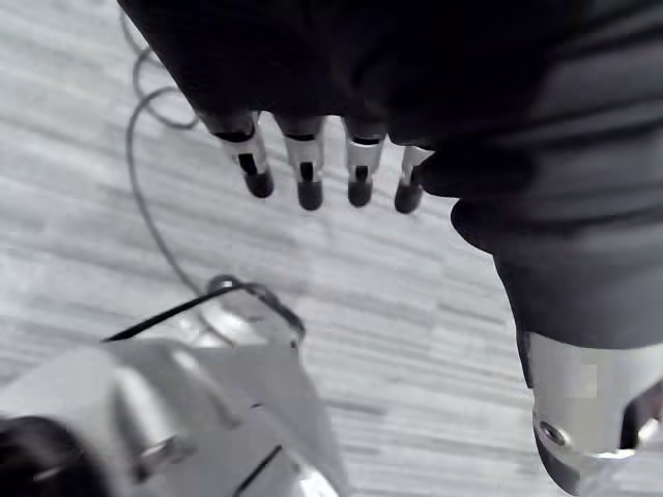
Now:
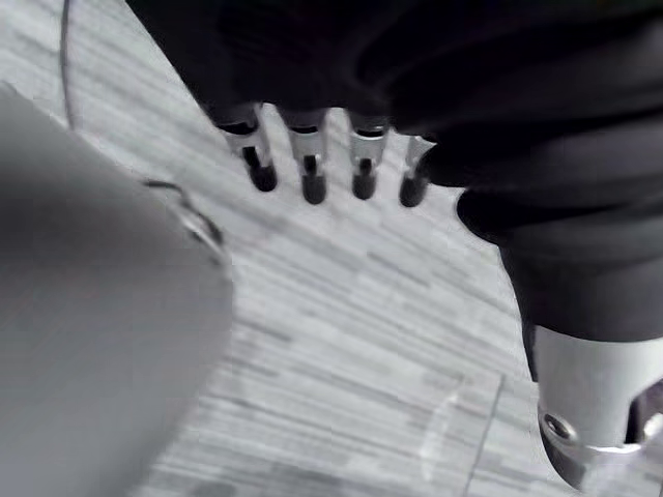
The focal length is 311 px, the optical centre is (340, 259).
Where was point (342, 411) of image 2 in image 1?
[450, 475]
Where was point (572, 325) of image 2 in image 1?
on the gripper
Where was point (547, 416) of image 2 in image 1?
on the gripper
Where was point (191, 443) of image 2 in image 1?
out of view
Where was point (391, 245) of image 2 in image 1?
[458, 291]
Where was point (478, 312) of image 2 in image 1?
hidden
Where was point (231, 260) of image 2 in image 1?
[313, 345]
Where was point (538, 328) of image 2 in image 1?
on the gripper
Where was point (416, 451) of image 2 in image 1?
out of view
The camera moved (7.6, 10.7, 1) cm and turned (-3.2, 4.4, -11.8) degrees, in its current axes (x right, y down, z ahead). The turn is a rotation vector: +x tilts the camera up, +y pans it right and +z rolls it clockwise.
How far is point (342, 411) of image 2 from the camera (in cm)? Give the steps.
Same point in image 1: (450, 475)
Lens distortion: small
Without the rotation = (450, 475) rotated by (3.2, -4.4, 11.8) degrees = (379, 461)
Disparity in y = 461 - 411 = 50 px
Pixels from centre = 461 - 259 = 202 px
Depth = (focal length × move down - pixels from centre × move ahead) / disparity = (311 × 10.7 - 202 × 1) / 50 = (3327.7 - 202) / 50 = 3125.7 / 50 = 62.5 cm
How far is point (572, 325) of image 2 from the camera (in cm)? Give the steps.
Same point in image 1: it moves with the camera, so can't triangulate
Depth by eye ≈ 7.7 cm
